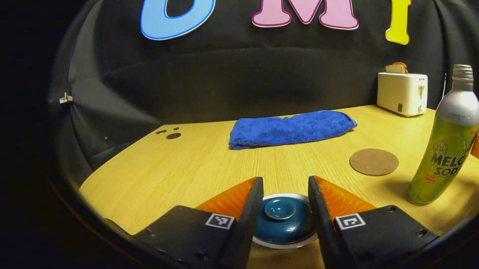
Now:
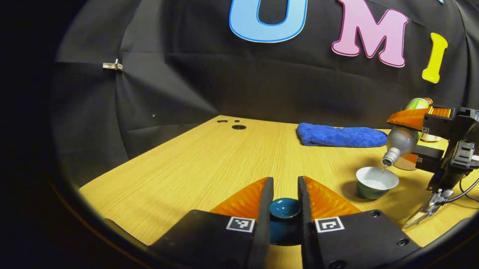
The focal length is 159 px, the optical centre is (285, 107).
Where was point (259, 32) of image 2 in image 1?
[169, 27]
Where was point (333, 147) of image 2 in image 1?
[270, 147]
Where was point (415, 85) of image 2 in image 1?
[380, 49]
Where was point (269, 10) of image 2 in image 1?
[177, 2]
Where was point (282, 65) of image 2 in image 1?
[200, 57]
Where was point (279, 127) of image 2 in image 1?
[216, 129]
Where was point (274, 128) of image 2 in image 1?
[210, 130]
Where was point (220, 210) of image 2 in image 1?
on the gripper
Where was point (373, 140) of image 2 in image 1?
[328, 129]
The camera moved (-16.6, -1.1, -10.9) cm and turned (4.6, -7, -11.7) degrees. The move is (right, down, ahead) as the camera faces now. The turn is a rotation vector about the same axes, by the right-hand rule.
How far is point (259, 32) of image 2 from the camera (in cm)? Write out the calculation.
In image 1: (169, 27)
Lens distortion: too large to triangulate
Depth by eye ≈ 52.0 cm
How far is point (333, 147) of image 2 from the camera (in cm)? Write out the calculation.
In image 1: (270, 147)
Lens distortion: too large to triangulate
Depth by eye ≈ 47.4 cm
